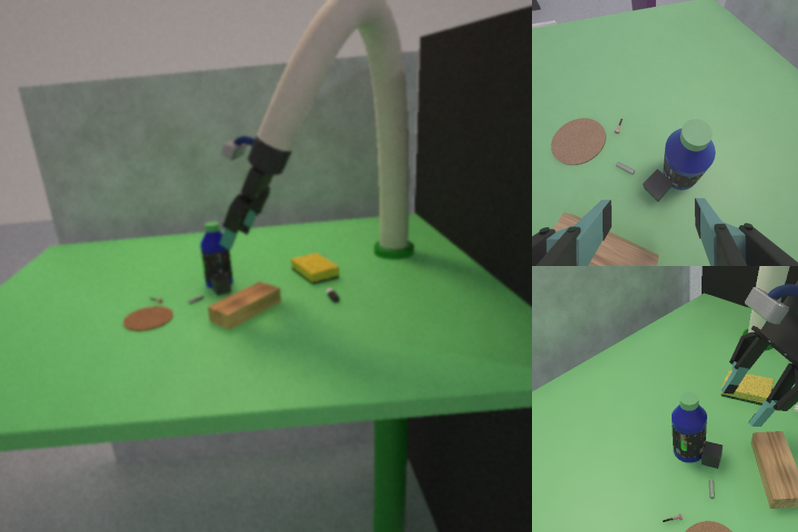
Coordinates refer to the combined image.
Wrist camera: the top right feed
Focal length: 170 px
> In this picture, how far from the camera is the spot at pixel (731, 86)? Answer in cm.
About 37.8cm.
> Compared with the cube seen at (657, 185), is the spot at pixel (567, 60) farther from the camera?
Yes.
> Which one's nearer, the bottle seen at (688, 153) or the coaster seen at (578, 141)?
The bottle.
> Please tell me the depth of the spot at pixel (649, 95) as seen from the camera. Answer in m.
About 0.356m.
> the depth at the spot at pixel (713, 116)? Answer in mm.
About 334mm.
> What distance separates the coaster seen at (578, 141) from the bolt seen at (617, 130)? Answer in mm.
About 69mm.
